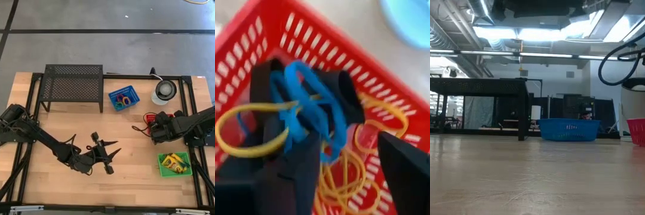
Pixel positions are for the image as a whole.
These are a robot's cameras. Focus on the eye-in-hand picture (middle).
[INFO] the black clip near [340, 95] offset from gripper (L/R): Left: 0.6 centimeters
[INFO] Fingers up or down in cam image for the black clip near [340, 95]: Up
